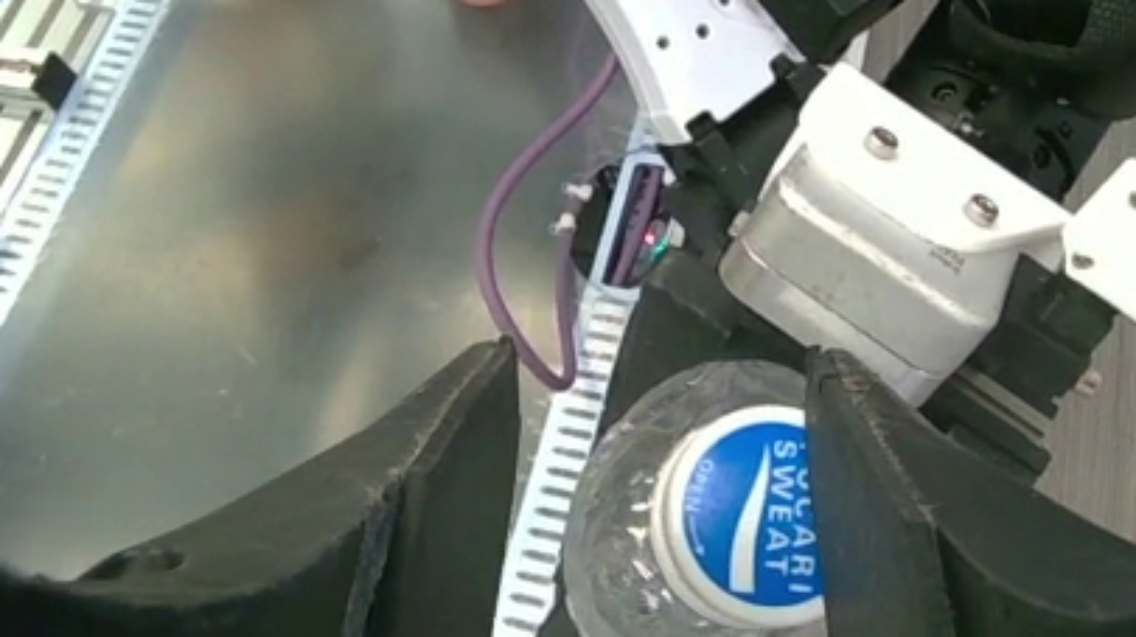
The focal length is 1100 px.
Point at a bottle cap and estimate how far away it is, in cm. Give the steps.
Pixel: (733, 517)
Endpoints: (719, 418), (744, 627)
Size in pixels = sqrt((744 - 719)^2 + (627 - 418)^2) = 210 px
Physical size: about 2.8 cm
Distance = focal length * physical size / size in pixels = 1100 * 2.8 / 210 = 14.7 cm
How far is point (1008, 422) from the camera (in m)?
0.22
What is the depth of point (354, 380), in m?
0.61
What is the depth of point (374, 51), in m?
0.71
